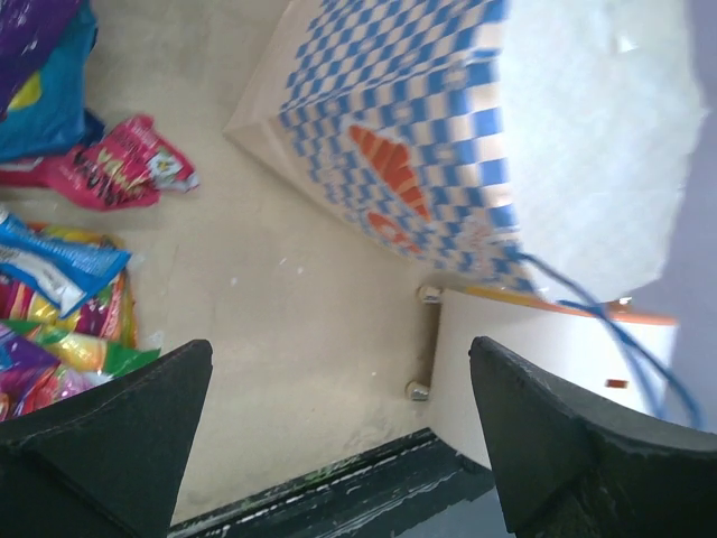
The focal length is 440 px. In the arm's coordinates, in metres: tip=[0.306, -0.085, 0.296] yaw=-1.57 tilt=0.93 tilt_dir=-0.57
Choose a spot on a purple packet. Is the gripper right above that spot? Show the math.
Purple packet: pixel (34, 25)
Where the gripper would land: (158, 277)
Gap right in the picture ≈ -0.078 m
Gap up in the picture ≈ 0.154 m
Picture right, in the arm's axes = (cos(yaw), sin(yaw)) = (cos(-1.57), sin(-1.57)) = (0.001, -1.000)
Picture up, in the arm's axes = (-sin(yaw), cos(yaw)) = (1.000, 0.001)
Move = gap right * picture right + gap up * picture up = -0.078 * (0.001, -1.000) + 0.154 * (1.000, 0.001) = (0.154, 0.078) m
Target = tip + move = (0.306, -0.085) + (0.154, 0.078) = (0.460, -0.007) m
Length of the move = sqrt(0.154^2 + 0.078^2) = 0.173 m
Lined up (within 0.02 m)? 0.173 >= 0.02, so no
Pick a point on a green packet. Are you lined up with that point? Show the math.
Green packet: pixel (81, 352)
Where the gripper would land: (158, 277)
Gap right in the picture ≈ -0.062 m
Gap up in the picture ≈ -0.045 m
Picture right, in the arm's axes = (cos(yaw), sin(yaw)) = (cos(-1.57), sin(-1.57)) = (0.001, -1.000)
Picture up, in the arm's axes = (-sin(yaw), cos(yaw)) = (1.000, 0.001)
Move = gap right * picture right + gap up * picture up = -0.062 * (0.001, -1.000) + (-0.045) * (1.000, 0.001) = (-0.045, 0.062) m
Target = tip + move = (0.306, -0.085) + (-0.045, 0.062) = (0.261, -0.023) m
Length of the move = sqrt((-0.045)^2 + 0.062^2) = 0.077 m
Lined up (within 0.02 m)? 0.077 >= 0.02, so no
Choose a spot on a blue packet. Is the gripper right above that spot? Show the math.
Blue packet: pixel (65, 271)
Where the gripper would land: (158, 277)
Gap right in the picture ≈ -0.069 m
Gap up in the picture ≈ 0.013 m
Picture right, in the arm's axes = (cos(yaw), sin(yaw)) = (cos(-1.57), sin(-1.57)) = (0.001, -1.000)
Picture up, in the arm's axes = (-sin(yaw), cos(yaw)) = (1.000, 0.001)
Move = gap right * picture right + gap up * picture up = -0.069 * (0.001, -1.000) + 0.013 * (1.000, 0.001) = (0.013, 0.069) m
Target = tip + move = (0.306, -0.085) + (0.013, 0.069) = (0.319, -0.016) m
Length of the move = sqrt(0.013^2 + 0.069^2) = 0.070 m
Lined up (within 0.02 m)? 0.070 >= 0.02, so no
